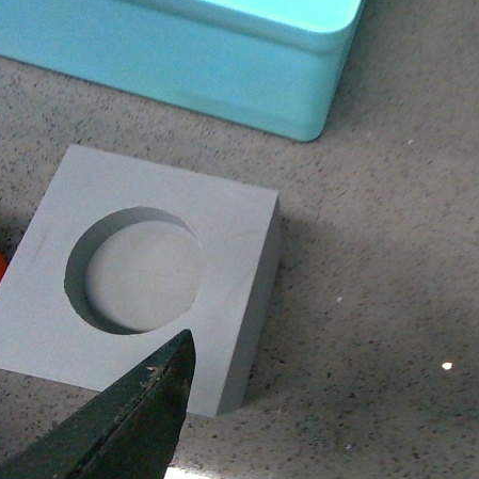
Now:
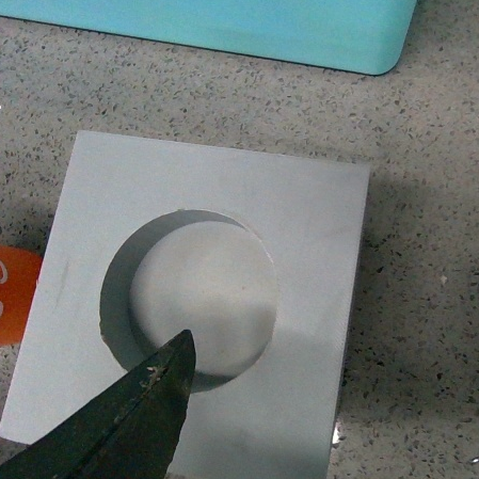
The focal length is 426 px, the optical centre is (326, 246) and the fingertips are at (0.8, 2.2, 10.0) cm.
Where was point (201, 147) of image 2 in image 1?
[161, 166]
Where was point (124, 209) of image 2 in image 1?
[96, 201]
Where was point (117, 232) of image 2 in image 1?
[89, 216]
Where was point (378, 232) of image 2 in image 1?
[291, 258]
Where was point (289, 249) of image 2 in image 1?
[214, 241]
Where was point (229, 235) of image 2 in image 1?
[172, 231]
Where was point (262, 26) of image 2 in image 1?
[217, 92]
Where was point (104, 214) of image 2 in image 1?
[80, 204]
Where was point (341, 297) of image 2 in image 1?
[245, 280]
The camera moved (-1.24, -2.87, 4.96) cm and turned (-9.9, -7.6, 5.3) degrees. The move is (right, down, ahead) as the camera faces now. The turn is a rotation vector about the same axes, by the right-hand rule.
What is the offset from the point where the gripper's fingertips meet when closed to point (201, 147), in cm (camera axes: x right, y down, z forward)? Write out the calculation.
In image 1: (161, 166)
Lens distortion: small
Corrected for the turn = (161, 166) rotated by (9.9, 7.6, -5.3) degrees = (207, 105)
Shift in y = 105 - 147 = -42 px
Pixels from centre = 105 - 246 = -141 px
Depth = (focal length * move down - pixels from centre * move ahead) / shift = (426 * (-2.87) - (-141) * 4.96) / (-42) = (-1222.62 - (-699.36)) / (-42) = -523.26 / (-42) = 12.5 cm
Right of the camera = (x - centre x) * depth / focal length = (201 - 326) * 12.5 / 426 = -3.7 cm
Down from the camera = (y - centre y) * depth / focal length = (147 - 246) * 12.5 / 426 = -2.9 cm
From the fingertips = (right, down, depth) - fingertips = (-3.7, -2.9, 12.5) - (0.8, 2.2, 10.0) = (-4.5, -5.1, 2.5) cm
Between the fingers? no
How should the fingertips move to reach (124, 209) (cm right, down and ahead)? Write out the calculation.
In image 1: (96, 201)
Lens distortion: small
Corrected for the turn = (96, 201) rotated by (9.9, 7.6, -5.3) degrees = (153, 148)
Shift in y = 148 - 209 = -61 px
Pixels from centre = 148 - 246 = -98 px
Depth = (focal length * move down - pixels from centre * move ahead) / shift = (426 * (-2.87) - (-98) * 4.96) / (-61) = (-1222.62 - (-486.08)) / (-61) = -736.54 / (-61) = 12.1 cm
Right of the camera = (x - centre x) * depth / focal length = (124 - 326) * 12.1 / 426 = -5.7 cm
Down from the camera = (y - centre y) * depth / focal length = (209 - 246) * 12.1 / 426 = -1.1 cm
From the fingertips = (right, down, depth) - fingertips = (-5.7, -1.1, 12.1) - (0.8, 2.2, 10.0) = (-6.5, -3.3, 2.1) cm
Between the fingers? no
